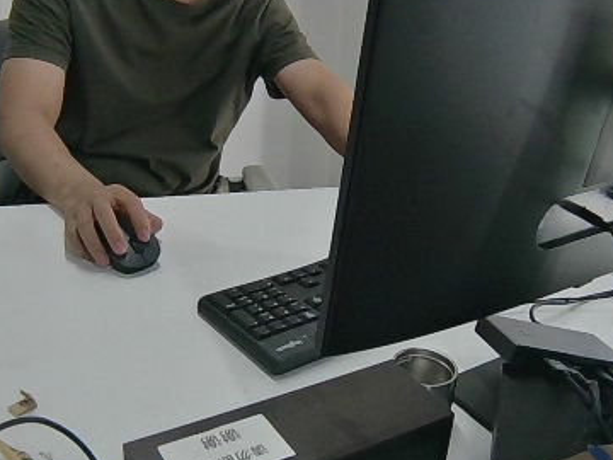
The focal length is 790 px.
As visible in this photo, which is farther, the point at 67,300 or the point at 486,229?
the point at 67,300

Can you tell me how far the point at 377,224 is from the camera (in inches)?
18.83

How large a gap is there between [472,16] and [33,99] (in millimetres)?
856

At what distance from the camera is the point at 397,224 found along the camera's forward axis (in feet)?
1.60

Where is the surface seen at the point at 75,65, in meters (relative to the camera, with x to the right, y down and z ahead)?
(-0.361, -0.257, 1.264)

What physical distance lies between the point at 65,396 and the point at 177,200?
42.9cm

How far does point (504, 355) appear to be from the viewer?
67.8 centimetres

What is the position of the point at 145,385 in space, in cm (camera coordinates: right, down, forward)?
(-14.1, 13.7, 69.5)

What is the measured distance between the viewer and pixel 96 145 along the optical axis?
130.3 cm

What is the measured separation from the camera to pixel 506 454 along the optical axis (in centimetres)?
58.6

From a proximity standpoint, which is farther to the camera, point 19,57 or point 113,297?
point 19,57

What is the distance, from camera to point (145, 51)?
1.30 metres

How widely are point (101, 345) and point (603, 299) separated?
0.55 meters

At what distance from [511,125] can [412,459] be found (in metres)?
0.25

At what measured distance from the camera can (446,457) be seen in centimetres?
63.6

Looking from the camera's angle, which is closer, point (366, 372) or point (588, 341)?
point (366, 372)

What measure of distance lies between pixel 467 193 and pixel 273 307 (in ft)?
1.11

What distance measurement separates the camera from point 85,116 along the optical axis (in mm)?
1287

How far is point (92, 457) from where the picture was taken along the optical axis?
58.1 cm

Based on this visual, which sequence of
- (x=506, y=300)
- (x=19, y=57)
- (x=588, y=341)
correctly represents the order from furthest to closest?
(x=19, y=57) → (x=588, y=341) → (x=506, y=300)

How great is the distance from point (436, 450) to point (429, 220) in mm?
191

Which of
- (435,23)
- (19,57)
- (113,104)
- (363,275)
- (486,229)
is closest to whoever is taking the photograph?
(435,23)

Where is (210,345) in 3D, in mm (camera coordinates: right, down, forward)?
(-93, 111, 760)
